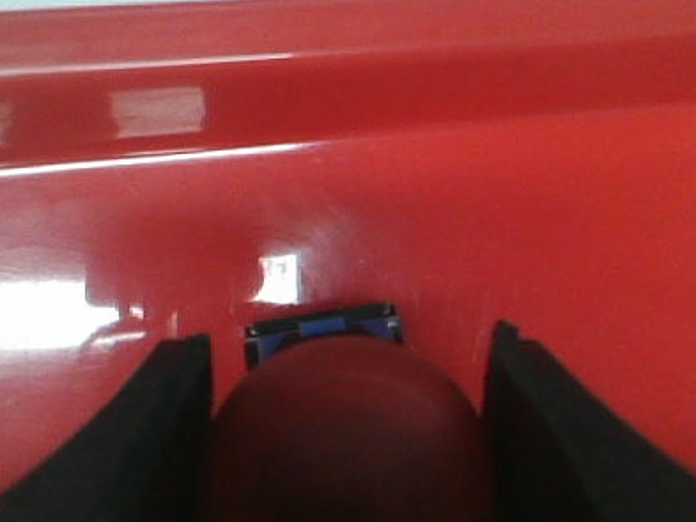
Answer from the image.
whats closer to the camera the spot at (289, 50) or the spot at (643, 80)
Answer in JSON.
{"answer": "spot at (289, 50)"}

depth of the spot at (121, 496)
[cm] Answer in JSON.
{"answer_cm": 8.2}

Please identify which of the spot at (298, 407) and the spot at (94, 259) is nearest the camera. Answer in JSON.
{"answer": "spot at (298, 407)"}

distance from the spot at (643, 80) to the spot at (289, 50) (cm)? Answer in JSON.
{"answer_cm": 8.4}

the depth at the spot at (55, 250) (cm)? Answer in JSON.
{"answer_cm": 18.7}

